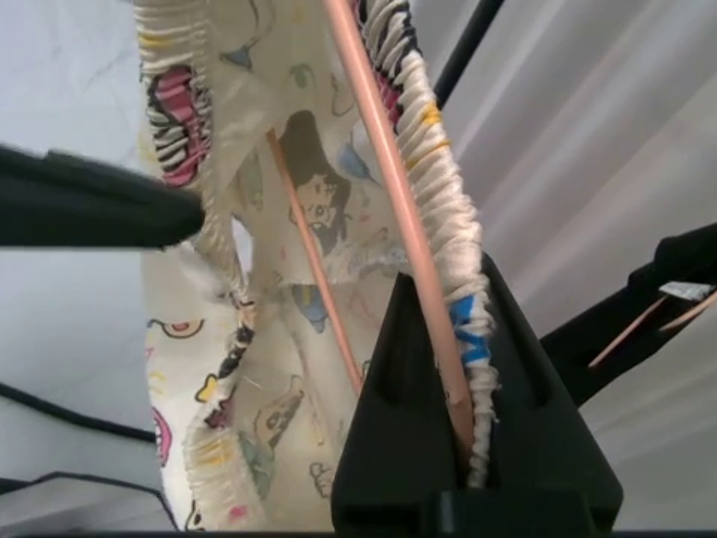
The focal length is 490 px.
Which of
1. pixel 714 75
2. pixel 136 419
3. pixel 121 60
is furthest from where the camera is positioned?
pixel 121 60

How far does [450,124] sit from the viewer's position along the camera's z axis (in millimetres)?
1264

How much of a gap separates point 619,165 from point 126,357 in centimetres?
113.6

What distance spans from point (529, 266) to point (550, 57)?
19.16 inches

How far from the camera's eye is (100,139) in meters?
1.38

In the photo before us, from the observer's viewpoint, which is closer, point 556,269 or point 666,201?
point 666,201

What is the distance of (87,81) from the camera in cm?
146.4

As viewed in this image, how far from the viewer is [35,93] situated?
54.79 inches

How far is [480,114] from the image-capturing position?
118.0cm

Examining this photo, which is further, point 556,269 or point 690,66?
point 556,269

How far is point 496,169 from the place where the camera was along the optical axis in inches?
47.22

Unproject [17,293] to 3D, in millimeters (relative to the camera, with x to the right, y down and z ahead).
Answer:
(-751, 55, 1132)

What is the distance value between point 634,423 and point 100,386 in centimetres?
119.9

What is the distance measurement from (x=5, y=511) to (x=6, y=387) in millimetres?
405

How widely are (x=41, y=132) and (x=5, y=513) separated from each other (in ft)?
3.29

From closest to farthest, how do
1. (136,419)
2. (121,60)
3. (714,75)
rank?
(714,75), (136,419), (121,60)

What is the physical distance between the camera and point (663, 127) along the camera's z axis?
0.82 m

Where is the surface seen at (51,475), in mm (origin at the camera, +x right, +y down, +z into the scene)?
(-472, 321, 786)

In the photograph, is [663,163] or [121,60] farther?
[121,60]

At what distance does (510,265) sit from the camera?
1232mm

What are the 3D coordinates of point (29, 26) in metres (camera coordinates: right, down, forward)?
(-0.960, -0.712, 1.491)

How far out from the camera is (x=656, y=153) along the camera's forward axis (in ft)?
2.75

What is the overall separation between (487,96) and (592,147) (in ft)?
1.00
